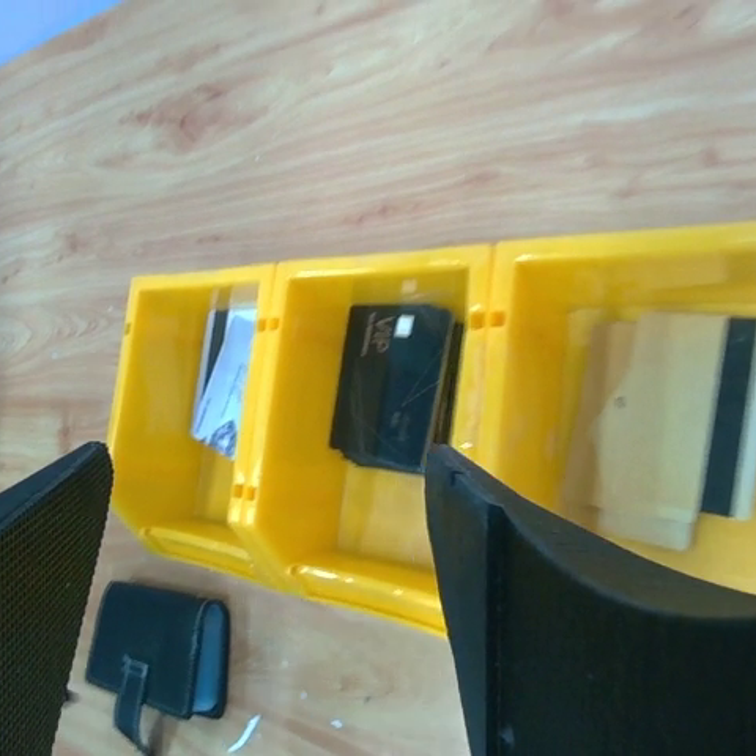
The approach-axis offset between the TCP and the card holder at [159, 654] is 6.3 cm.
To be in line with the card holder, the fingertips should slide 8.2 cm to the left.
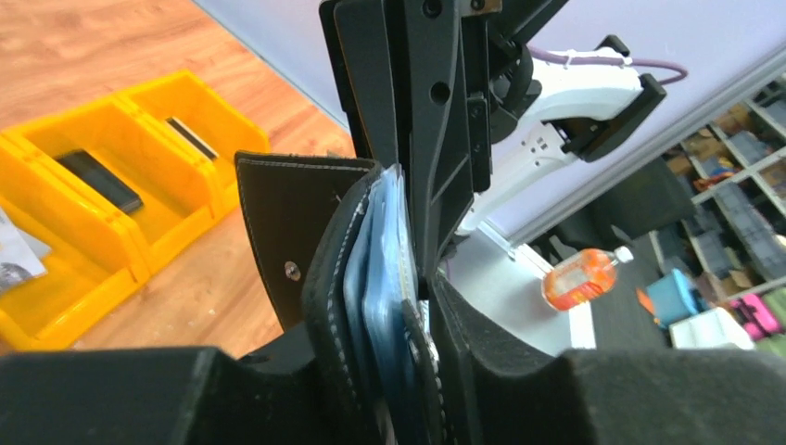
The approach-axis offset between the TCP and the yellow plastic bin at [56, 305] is 9.8 cm.
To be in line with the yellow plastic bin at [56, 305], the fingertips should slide 33.2 cm to the left.
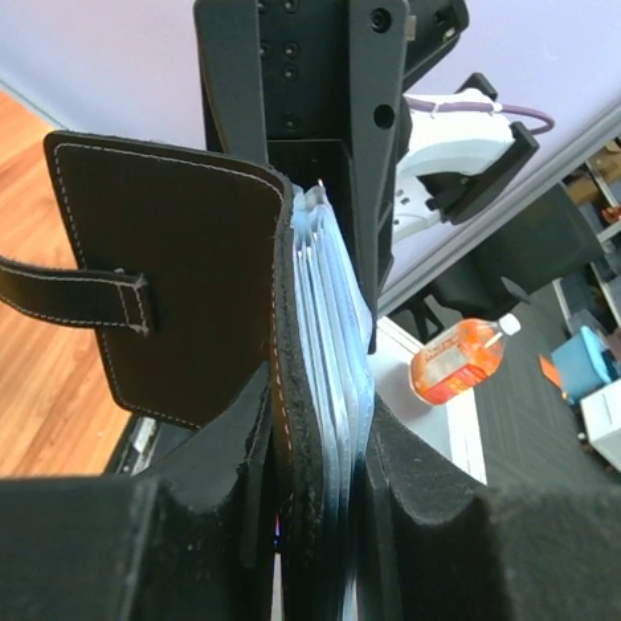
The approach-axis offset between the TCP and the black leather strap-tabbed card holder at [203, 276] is 3.0 cm.
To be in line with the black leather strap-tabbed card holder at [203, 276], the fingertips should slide 3.4 cm to the left.
